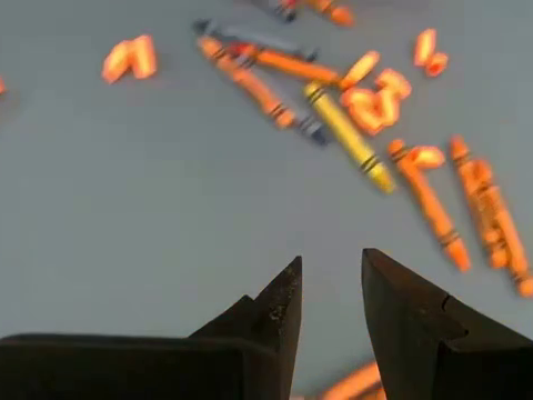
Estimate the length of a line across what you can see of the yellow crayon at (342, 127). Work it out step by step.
True size ≈ 9.2 cm
Endpoints: (310, 84), (390, 192)
Size in pixels = √((390 - 310)² + (192 - 84)²) = 134 px
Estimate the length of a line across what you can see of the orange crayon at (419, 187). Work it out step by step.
True size ≈ 9.1 cm
Endpoints: (393, 141), (467, 269)
Size in pixels = √((467 - 393)² + (269 - 141)²) = 148 px
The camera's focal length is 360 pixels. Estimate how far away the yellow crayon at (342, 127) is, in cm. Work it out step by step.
Distance from the camera = focal length · true size / size in pixels = 360 · 9.2 / 134 = 24.7 cm
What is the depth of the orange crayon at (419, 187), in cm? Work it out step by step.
Distance from the camera = focal length · true size / size in pixels = 360 · 9.1 / 148 = 22.1 cm
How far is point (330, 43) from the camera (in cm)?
27.5
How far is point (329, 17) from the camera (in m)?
0.29
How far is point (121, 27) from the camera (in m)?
0.25
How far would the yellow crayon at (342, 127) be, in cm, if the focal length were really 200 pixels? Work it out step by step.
Distance from the camera = focal length · true size / size in pixels = 200 · 9.2 / 134 = 13.7 cm
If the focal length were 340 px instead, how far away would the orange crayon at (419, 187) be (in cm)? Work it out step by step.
Distance from the camera = focal length · true size / size in pixels = 340 · 9.1 / 148 = 20.9 cm
